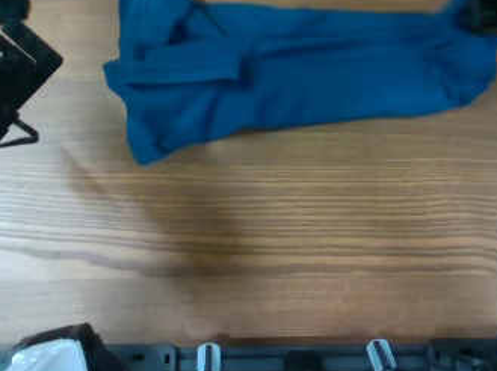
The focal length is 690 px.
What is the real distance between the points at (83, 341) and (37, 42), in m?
0.31
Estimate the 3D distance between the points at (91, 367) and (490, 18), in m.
0.56
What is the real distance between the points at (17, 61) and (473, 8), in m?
0.49
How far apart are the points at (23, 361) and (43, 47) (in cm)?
31.0
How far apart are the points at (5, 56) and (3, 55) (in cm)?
0.2
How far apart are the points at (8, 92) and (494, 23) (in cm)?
51.4
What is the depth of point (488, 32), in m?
0.77
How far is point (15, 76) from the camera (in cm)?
70.3
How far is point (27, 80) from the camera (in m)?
0.71
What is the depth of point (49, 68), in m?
0.73
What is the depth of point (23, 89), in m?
0.71
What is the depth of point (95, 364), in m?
0.70
